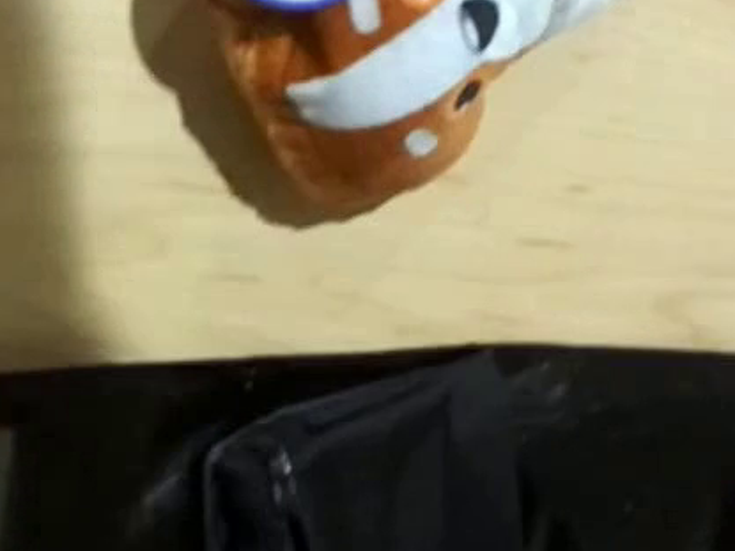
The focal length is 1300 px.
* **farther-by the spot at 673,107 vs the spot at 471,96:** 9.8 cm
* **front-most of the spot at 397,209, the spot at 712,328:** The spot at 397,209
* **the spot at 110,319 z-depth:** 34.9 cm
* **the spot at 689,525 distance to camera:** 45.7 cm
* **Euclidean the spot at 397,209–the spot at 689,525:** 15.9 cm
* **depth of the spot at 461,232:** 40.0 cm
